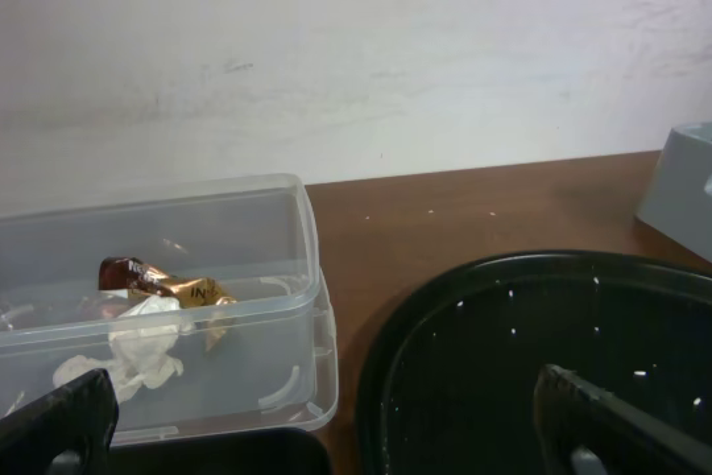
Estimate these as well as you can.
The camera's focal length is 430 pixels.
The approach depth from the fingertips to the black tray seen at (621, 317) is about 21.2 cm.
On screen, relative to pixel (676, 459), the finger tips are higher.
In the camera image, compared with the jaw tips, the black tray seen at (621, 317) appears higher.
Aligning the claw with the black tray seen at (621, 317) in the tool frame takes 24.0 cm right and 13.8 cm down.
